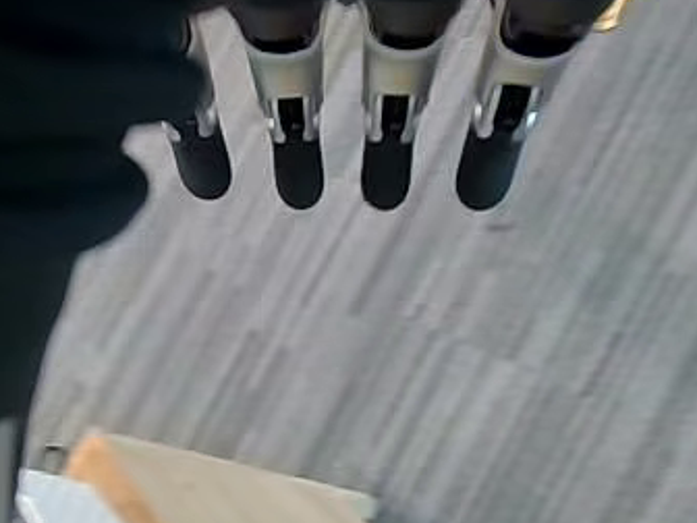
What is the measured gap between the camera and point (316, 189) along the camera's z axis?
0.640 feet

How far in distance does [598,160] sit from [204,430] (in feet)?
2.46

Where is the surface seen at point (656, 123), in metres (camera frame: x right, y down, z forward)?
(0.379, -0.169, 0.861)

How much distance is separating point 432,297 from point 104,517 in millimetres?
613

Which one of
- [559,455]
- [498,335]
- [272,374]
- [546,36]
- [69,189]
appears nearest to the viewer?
[69,189]

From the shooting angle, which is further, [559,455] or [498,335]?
[498,335]

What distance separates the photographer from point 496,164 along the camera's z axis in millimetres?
169

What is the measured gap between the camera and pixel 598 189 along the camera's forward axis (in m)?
0.87

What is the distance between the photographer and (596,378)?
2.585ft

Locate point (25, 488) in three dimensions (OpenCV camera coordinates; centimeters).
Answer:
(-20.4, 14.4, 39.4)

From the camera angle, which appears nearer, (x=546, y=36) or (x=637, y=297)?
(x=546, y=36)

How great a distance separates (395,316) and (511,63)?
855 mm

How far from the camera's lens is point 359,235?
1.07 m

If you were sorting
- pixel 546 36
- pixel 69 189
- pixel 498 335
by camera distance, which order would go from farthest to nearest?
pixel 498 335
pixel 546 36
pixel 69 189

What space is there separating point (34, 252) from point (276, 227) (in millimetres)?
1130

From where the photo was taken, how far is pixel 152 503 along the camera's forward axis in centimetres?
44.7

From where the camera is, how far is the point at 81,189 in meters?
0.06

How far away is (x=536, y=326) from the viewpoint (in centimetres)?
85.0

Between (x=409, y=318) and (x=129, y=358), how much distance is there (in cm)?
65.0

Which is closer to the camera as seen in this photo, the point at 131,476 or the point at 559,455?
the point at 131,476

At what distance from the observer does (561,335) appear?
2.718 feet

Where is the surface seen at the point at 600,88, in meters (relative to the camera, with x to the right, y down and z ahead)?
(0.332, -0.228, 0.918)

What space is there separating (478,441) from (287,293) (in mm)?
424
